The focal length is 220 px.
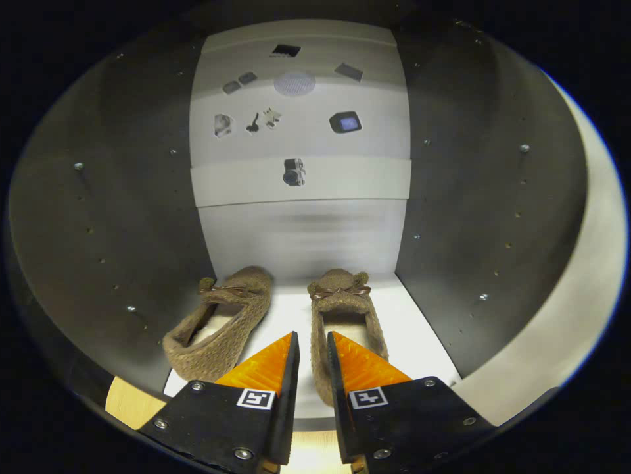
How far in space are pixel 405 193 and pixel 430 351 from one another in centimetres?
26.2

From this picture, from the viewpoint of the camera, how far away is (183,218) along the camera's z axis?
26.6 centimetres

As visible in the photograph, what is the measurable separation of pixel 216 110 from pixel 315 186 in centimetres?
20.9

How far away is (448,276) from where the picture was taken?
0.219m

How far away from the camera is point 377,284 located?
0.356 meters

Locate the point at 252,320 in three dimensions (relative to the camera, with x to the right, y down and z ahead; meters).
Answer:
(-0.073, 0.110, 0.224)

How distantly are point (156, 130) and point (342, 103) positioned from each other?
0.842 ft

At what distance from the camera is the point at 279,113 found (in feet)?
0.857

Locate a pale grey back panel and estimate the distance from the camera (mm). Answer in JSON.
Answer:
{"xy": [305, 237], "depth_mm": 336}

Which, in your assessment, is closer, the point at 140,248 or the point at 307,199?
the point at 140,248

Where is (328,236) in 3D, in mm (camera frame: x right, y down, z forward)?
(21, -1, 338)

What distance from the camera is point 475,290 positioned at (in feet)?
0.551

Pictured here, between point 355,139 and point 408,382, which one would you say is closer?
point 408,382

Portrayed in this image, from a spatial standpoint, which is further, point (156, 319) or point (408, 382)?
point (156, 319)

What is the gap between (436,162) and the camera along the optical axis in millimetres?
228

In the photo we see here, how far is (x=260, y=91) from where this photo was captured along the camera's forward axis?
9.54 inches

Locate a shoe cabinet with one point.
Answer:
[114,216]

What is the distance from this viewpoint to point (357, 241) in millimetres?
345

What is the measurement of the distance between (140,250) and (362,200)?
303 mm
